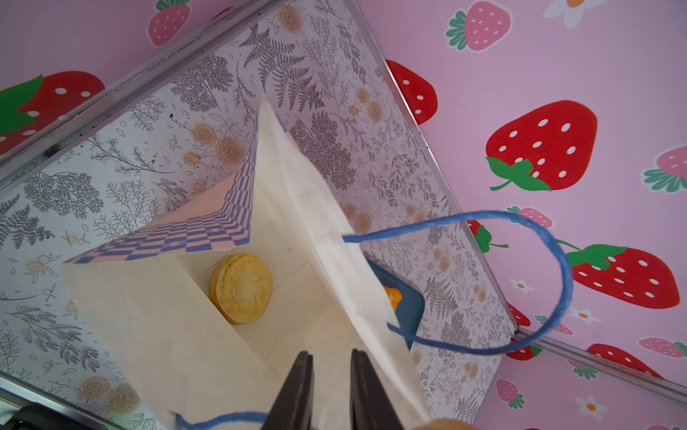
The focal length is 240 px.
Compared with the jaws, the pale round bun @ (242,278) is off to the left.
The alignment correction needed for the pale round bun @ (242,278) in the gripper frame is 0.129 m to the left and 0.126 m down.
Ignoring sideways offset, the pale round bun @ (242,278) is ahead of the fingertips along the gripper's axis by 0.202 m.
